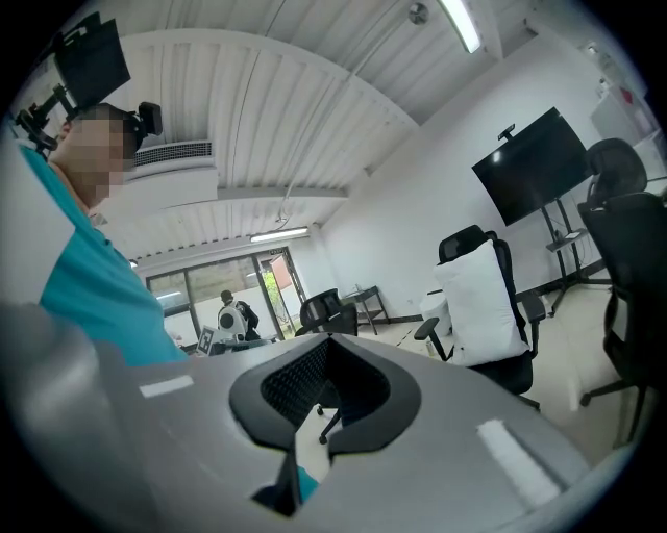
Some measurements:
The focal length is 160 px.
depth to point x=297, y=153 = 185.1 cm
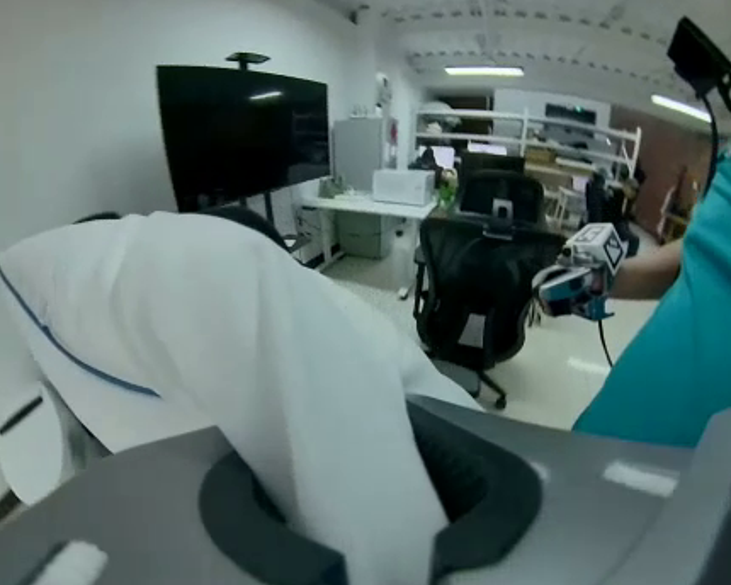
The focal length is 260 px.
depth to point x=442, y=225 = 82.5 cm
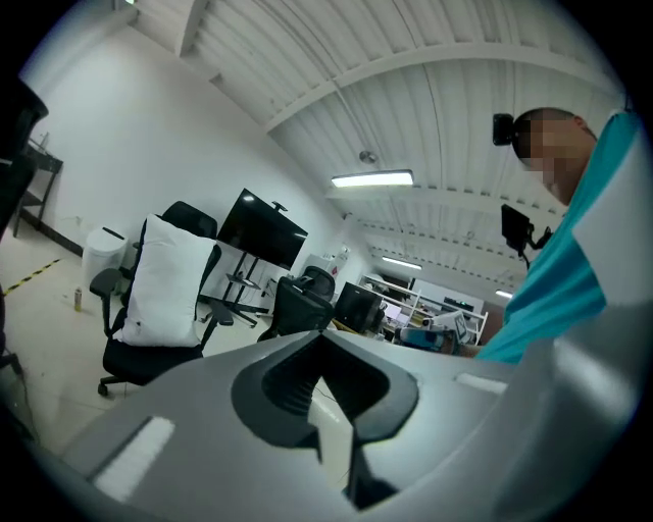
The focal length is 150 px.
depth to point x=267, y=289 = 260.9 cm
